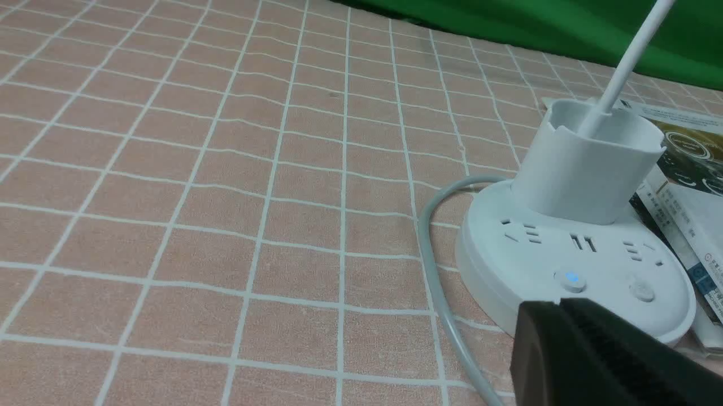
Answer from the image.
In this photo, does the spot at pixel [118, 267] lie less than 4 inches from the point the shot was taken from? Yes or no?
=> No
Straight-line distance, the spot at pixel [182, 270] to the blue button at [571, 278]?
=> 8.1 inches
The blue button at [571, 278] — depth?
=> 10.7 inches
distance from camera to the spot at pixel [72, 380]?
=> 8.5 inches
